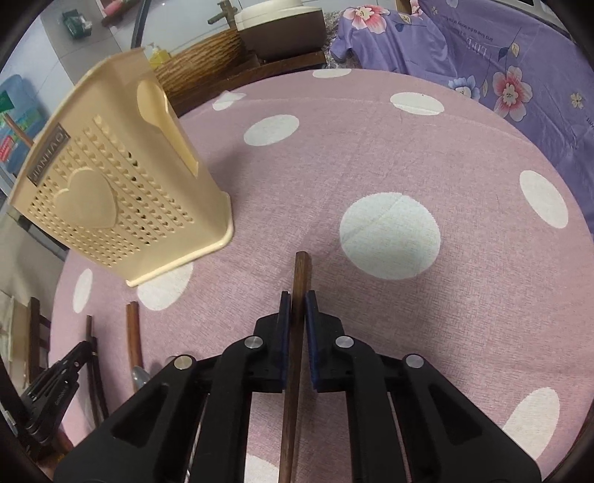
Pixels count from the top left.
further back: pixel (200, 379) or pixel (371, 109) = pixel (371, 109)
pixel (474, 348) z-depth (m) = 0.091
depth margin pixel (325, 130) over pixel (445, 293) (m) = 0.110
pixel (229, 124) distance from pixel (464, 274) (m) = 0.332
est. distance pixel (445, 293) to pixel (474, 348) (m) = 0.040
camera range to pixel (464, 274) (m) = 0.115
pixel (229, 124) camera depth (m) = 0.294
